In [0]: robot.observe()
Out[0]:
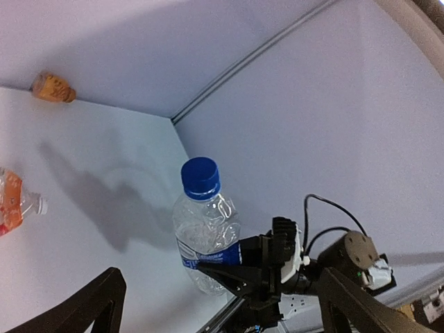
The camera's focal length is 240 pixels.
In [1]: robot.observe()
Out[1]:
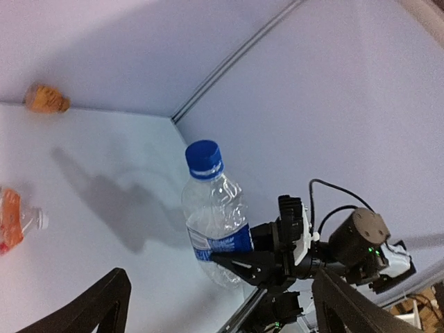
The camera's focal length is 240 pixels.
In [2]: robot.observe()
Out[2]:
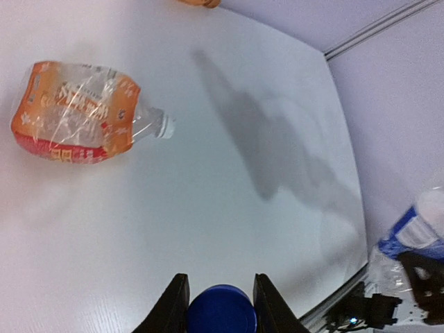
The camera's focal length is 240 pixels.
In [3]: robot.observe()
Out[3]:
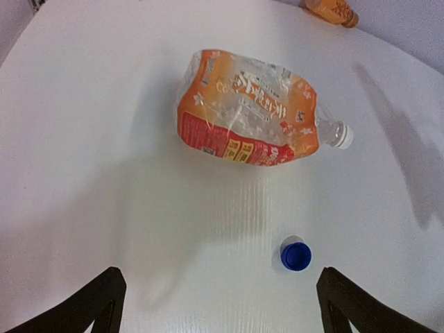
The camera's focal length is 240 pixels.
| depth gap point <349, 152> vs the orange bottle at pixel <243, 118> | 74 millimeters |
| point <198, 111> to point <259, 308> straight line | 201 millimeters |
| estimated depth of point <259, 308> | 207 millimeters |
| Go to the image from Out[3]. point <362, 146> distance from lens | 297 millimeters |
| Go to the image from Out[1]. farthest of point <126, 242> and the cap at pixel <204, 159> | point <126, 242> |
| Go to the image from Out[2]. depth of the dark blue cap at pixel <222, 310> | 85 millimeters |
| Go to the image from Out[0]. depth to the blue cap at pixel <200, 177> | 180 millimeters |
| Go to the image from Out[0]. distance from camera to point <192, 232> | 219 millimeters |
